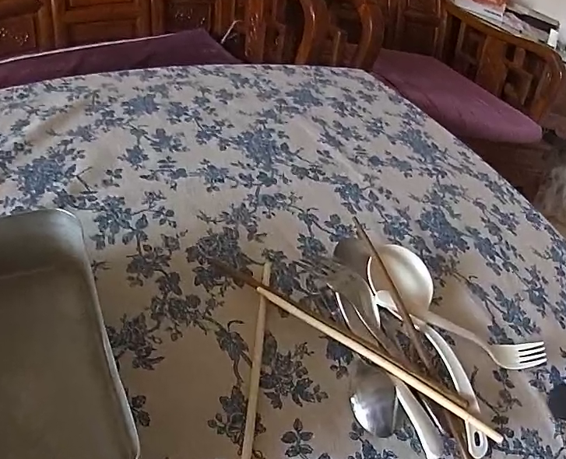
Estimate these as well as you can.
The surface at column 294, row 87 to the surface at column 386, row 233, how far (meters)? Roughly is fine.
0.35 m
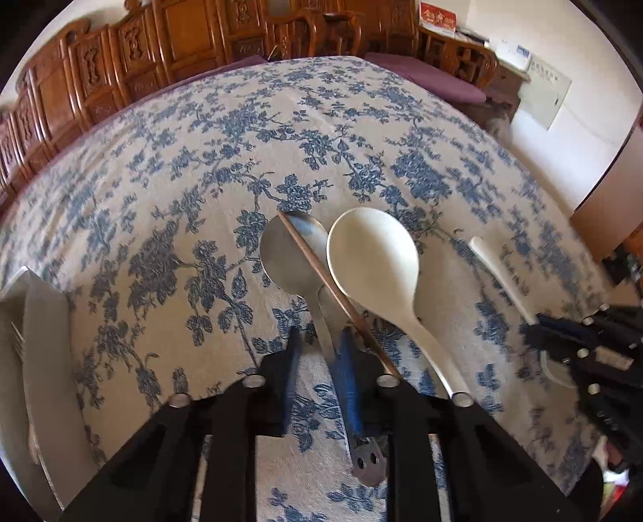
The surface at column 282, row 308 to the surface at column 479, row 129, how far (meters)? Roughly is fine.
0.37 m
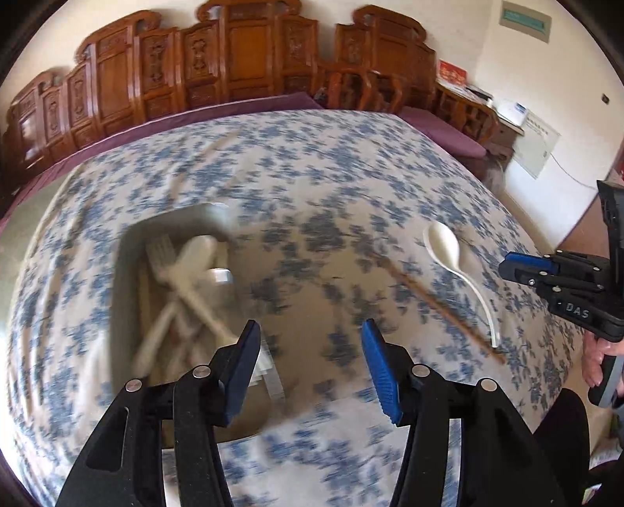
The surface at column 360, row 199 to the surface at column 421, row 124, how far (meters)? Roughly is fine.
0.87 m
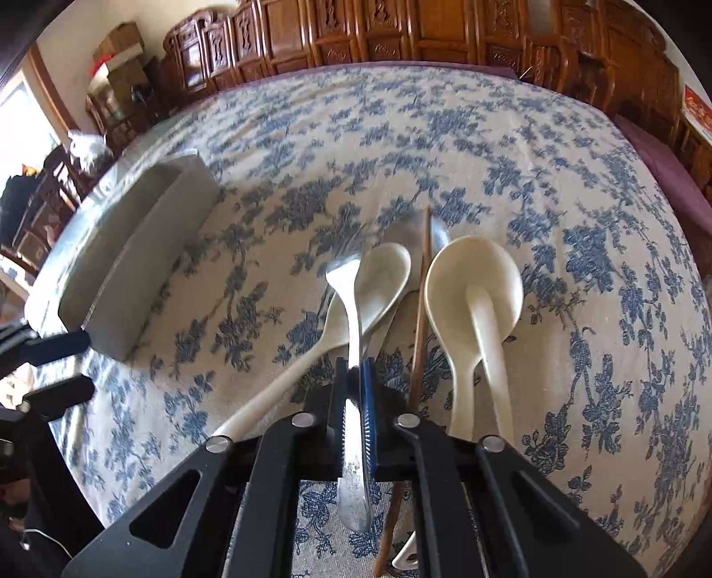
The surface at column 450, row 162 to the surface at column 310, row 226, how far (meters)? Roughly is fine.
0.14 m
